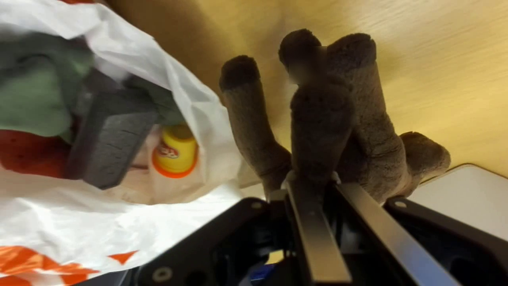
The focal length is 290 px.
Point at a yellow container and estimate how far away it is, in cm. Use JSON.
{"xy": [173, 155], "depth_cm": 33.3}
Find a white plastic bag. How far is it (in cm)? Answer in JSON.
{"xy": [74, 232], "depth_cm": 23.8}
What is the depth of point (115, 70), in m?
0.26
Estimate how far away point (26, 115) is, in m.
0.22
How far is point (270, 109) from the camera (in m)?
0.33
